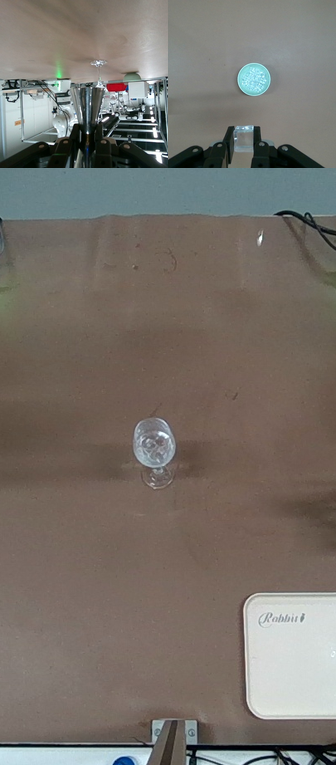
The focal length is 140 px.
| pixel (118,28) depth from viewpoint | 24cm |
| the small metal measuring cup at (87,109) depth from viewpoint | 14cm |
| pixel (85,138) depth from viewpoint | 14cm |
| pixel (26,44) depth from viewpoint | 31cm |
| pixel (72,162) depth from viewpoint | 12cm |
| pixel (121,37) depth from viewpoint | 28cm |
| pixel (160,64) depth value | 65cm |
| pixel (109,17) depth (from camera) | 20cm |
